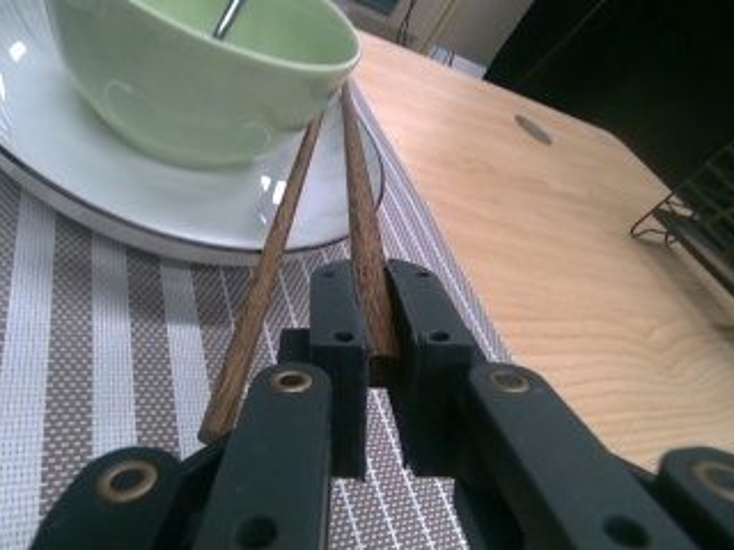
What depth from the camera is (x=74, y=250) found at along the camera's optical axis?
0.517 ft

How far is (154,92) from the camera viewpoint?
0.156 meters

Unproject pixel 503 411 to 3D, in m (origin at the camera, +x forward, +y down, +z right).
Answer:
(0.068, 0.018, 0.018)

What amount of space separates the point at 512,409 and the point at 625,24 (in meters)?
1.697

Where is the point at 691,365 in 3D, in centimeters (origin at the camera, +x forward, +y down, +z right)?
(34.9, 6.0, 21.3)

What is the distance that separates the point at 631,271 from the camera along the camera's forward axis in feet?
1.337

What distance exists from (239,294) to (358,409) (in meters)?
0.115

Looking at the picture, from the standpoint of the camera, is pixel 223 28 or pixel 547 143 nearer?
pixel 223 28

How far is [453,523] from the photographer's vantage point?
0.168 meters

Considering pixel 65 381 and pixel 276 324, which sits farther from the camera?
pixel 276 324

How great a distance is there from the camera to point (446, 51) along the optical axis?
5.780 ft

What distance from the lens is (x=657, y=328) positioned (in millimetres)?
360

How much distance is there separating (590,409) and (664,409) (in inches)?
2.64

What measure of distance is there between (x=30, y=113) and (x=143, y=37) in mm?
71

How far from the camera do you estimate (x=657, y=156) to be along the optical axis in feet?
4.734

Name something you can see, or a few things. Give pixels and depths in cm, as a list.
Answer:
- white plate (40, 147): 16.7 cm
- green bowl (177, 79): 15.1 cm
- striped placemat (5, 344): 12.7 cm

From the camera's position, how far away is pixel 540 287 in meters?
0.313
